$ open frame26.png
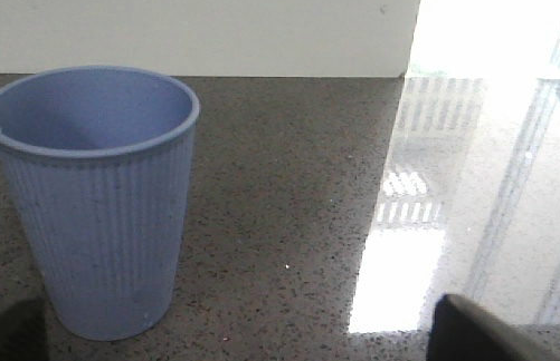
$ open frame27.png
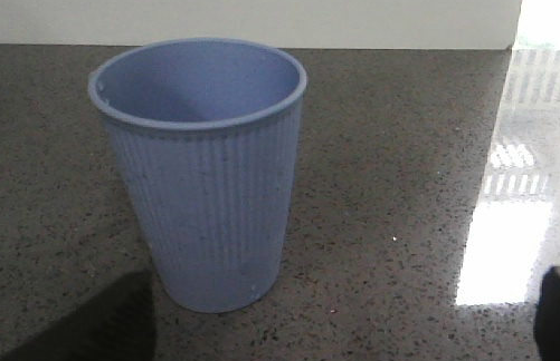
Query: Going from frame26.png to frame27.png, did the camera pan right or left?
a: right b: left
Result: b
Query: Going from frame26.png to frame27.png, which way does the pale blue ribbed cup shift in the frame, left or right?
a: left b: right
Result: b
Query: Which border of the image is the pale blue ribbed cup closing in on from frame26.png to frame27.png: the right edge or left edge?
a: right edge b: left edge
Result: a
